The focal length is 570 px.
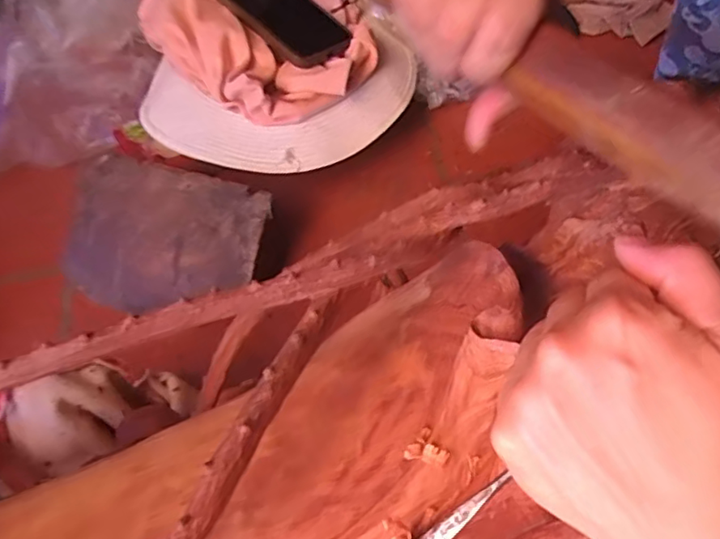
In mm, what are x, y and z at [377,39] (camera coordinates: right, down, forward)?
(20, -248, 617)

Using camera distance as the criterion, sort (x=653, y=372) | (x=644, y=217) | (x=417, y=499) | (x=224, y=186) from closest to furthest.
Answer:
(x=653, y=372), (x=417, y=499), (x=644, y=217), (x=224, y=186)

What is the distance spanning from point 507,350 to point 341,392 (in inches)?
2.98

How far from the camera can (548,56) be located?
231mm

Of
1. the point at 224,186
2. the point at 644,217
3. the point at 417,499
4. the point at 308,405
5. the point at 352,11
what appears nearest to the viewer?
the point at 417,499

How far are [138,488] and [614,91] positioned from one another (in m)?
0.237

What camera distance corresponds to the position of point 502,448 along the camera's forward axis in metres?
0.188

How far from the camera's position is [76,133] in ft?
2.232

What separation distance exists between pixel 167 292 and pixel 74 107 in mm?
262

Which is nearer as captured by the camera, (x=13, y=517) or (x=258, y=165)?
(x=13, y=517)

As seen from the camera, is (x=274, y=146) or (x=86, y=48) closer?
(x=274, y=146)

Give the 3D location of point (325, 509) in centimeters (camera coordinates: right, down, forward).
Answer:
(-1.2, 9.1, 21.8)

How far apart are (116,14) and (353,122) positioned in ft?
0.909

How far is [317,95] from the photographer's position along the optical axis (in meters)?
0.571

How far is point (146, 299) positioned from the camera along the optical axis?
1.832 feet

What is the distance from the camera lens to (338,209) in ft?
2.063

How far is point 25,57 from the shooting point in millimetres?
612

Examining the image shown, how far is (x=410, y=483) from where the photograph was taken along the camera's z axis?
223mm

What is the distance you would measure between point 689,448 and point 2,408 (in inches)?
14.35

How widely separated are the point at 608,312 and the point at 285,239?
491 millimetres

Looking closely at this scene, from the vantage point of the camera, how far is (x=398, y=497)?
220 millimetres

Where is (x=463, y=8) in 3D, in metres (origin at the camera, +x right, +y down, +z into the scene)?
(0.045, -0.112, 0.242)

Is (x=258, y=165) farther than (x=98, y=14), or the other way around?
(x=98, y=14)
